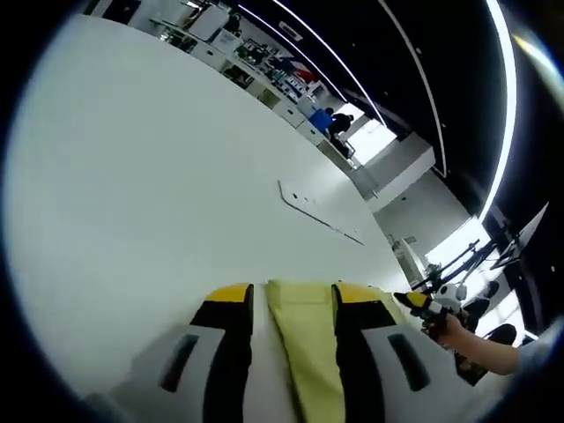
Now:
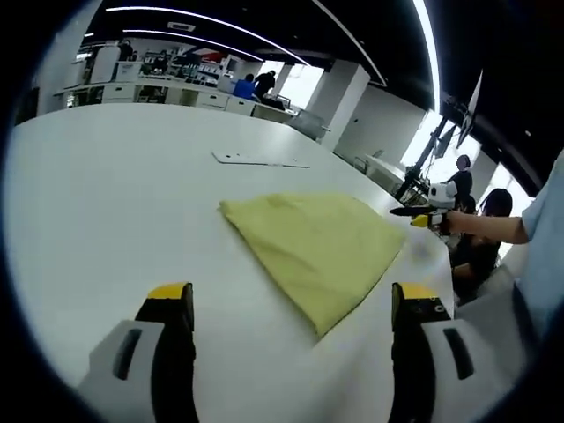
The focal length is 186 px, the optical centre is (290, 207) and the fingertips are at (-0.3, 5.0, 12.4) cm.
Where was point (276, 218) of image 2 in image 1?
[323, 325]
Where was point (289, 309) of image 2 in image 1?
out of view
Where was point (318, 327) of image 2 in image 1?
out of view
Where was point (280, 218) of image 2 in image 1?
[326, 328]
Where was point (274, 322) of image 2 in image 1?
out of view
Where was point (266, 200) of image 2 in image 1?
[320, 291]
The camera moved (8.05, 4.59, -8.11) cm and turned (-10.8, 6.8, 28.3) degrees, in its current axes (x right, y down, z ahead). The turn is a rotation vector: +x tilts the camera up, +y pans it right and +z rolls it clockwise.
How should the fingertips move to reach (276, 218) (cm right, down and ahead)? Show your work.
In image 1: (323, 325)
Lens distortion: too large to triangulate
Depth by eye ≈ 26.5 cm
Right of the camera = (x - centre x) × depth / focal length = (276 - 290) × 26.5 / 186 = -2.0 cm
Down from the camera = (y - centre y) × depth / focal length = (218 - 207) × 26.5 / 186 = 1.6 cm
Offset = (right, down, depth) - fingertips = (-2.0, 1.6, 26.5) - (-0.3, 5.0, 12.4) = (-1.7, -3.4, 14.1) cm
Between the fingers? no
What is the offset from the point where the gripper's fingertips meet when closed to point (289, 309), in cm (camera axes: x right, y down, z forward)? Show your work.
In image 1: out of view, so can't triangulate
Depth by eye ≈ 16.3 cm
Right of the camera ≈ -0.1 cm
Down from the camera ≈ 10.0 cm
Offset = (right, down, depth) - fingertips = (-0.1, 10.0, 16.3) - (-0.3, 5.0, 12.4) = (0.2, 5.0, 3.9) cm
Between the fingers? no
